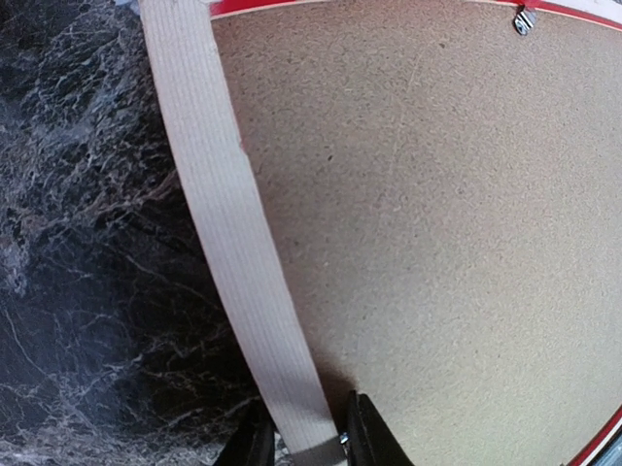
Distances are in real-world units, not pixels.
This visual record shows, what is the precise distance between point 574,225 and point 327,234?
0.384ft

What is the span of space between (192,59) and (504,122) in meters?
0.103

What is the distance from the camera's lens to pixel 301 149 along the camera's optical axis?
86mm

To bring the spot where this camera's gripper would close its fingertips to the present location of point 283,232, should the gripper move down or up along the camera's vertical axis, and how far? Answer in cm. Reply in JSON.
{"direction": "up", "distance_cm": 5.4}

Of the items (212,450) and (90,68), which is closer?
(90,68)

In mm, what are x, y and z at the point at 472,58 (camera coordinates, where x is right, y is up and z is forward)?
(59, 61, 95)

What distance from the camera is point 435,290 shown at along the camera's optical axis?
0.100 metres

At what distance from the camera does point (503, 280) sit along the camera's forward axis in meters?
0.106

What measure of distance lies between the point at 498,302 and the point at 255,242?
3.63 inches

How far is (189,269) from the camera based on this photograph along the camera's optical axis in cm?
8.8

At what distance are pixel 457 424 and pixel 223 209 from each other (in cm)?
12.2

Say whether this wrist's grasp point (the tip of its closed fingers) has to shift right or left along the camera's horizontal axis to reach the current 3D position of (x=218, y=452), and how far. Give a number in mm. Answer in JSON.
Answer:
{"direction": "left", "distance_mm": 32}

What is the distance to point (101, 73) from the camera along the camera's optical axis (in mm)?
74

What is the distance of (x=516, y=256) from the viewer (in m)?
0.106

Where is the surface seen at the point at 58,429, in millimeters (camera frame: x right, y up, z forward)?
(-87, -70, 82)

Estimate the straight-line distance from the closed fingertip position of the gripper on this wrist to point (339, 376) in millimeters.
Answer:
14

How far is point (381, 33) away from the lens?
87mm

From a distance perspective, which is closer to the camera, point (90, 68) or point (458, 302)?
point (90, 68)

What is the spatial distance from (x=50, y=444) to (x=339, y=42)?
0.169m

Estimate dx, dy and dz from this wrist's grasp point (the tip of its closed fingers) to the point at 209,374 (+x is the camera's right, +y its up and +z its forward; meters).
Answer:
(-0.031, 0.011, 0.001)

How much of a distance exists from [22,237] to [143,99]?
0.054 m

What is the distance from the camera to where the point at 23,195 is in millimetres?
73

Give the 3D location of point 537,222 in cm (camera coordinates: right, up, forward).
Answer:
(9.2, 0.4, 10.8)

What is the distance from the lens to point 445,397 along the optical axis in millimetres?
106
